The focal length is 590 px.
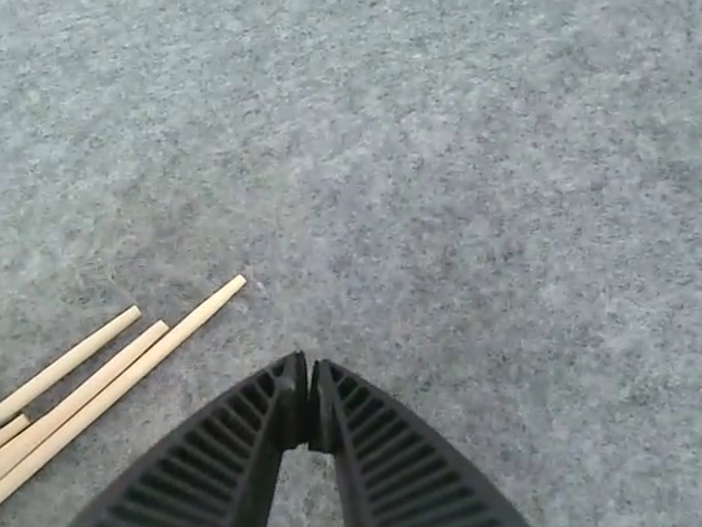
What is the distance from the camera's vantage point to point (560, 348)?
0.178 metres

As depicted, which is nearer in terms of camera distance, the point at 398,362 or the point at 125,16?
the point at 398,362

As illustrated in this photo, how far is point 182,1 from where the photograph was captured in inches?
10.80

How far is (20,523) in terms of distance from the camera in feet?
0.564

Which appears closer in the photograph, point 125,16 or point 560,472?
point 560,472

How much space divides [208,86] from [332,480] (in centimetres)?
16.7

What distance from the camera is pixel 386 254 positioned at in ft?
0.656

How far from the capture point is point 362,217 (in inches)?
8.18

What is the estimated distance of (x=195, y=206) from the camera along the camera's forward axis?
219mm

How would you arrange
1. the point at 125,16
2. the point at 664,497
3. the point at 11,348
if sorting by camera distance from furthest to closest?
the point at 125,16
the point at 11,348
the point at 664,497

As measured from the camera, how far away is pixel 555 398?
0.171 m

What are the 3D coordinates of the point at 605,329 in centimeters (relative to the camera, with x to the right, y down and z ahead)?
(7.6, 2.0, 17.9)

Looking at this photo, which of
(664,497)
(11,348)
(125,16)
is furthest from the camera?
(125,16)

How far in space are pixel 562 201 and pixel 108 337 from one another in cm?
15.9

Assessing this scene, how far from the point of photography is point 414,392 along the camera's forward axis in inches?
6.95

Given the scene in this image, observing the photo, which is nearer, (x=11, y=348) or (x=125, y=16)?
(x=11, y=348)

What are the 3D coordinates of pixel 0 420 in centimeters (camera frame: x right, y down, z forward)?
(-11.3, 5.1, 18.6)

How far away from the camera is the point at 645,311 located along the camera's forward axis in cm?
18.0

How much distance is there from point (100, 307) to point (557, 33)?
0.661 feet

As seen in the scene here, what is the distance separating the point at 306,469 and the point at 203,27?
0.198 meters

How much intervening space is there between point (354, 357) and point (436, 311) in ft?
0.098

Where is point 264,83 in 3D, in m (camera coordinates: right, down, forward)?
(-0.036, -0.074, 0.244)

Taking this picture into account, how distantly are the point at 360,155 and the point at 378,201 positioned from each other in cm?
2.2
